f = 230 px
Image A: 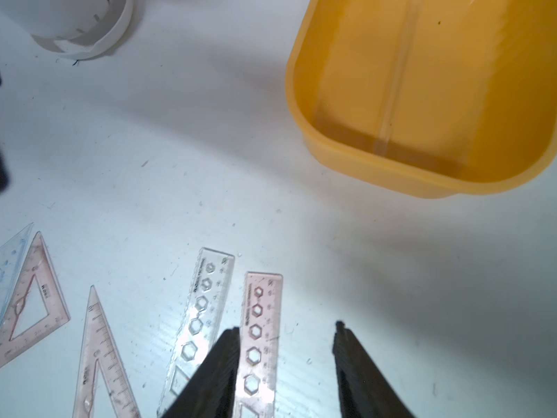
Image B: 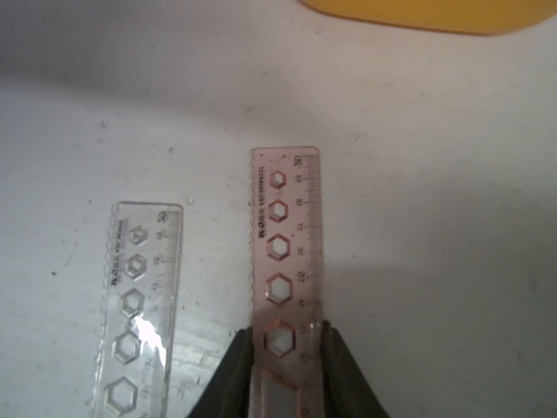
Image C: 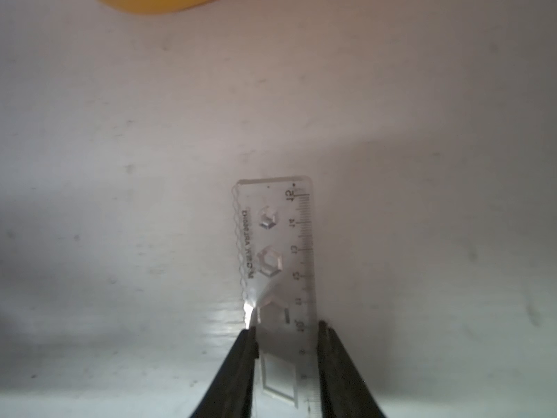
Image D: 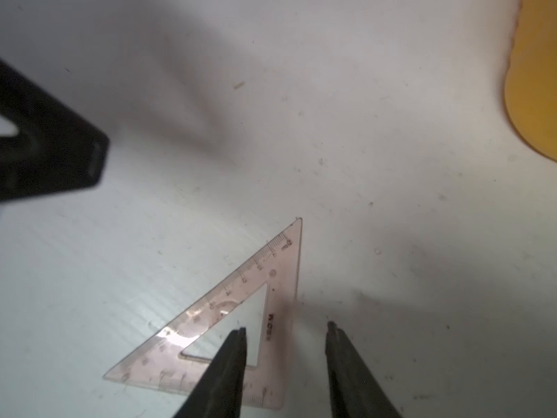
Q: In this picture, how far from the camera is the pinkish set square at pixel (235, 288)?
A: Approximately 12.0 centimeters.
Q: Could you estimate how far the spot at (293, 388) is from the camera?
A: Close to 11.2 centimeters.
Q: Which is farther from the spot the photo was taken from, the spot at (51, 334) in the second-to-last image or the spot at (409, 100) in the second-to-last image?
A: It's the spot at (51, 334) in the second-to-last image.
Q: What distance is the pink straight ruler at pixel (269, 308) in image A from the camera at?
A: The pink straight ruler at pixel (269, 308) in image A sits about 19.0 centimeters away.
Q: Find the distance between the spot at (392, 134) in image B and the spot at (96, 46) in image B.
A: roughly 14.4 centimeters
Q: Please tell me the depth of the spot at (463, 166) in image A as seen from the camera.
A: Maybe 19.0 centimeters.
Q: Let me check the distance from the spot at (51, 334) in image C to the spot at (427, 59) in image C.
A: That's roughly 19.1 centimeters.
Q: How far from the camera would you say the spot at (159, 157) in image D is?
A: The spot at (159, 157) in image D sits about 13.0 centimeters away.
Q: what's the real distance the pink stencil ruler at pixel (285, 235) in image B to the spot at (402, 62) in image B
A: They're about 9.1 centimeters apart.
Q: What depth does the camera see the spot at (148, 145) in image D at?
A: Close to 13.2 centimeters.
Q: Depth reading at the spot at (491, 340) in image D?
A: The camera is 11.7 centimeters from the spot at (491, 340) in image D.
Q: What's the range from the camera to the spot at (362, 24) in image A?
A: 22.2 centimeters.
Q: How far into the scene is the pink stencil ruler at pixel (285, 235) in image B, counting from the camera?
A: I'd estimate 10.0 centimeters.
